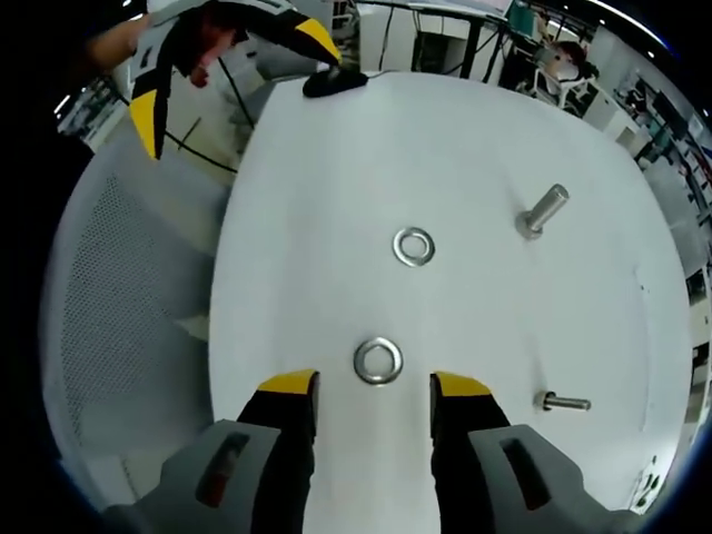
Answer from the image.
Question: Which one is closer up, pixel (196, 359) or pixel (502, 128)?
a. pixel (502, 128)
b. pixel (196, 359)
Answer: b. pixel (196, 359)

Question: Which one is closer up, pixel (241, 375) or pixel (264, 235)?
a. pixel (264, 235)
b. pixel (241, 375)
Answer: b. pixel (241, 375)

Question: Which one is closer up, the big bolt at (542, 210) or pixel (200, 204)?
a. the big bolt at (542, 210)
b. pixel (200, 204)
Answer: a. the big bolt at (542, 210)

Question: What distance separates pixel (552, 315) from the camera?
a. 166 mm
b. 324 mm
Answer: a. 166 mm

